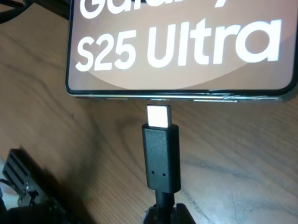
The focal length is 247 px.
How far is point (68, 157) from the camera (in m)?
0.445
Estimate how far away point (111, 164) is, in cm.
38.5
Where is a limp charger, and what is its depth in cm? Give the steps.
Location: (161, 155)
Endpoints: (145, 157), (179, 155)
Span in pixels = √((179 - 145)² + (157 - 155)²) = 34 px
Real span ≈ 1.3 cm
Distance from the camera = focal length · real span / span in pixels = 247 · 1.3 / 34 = 9.4 cm
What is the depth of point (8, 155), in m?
0.532
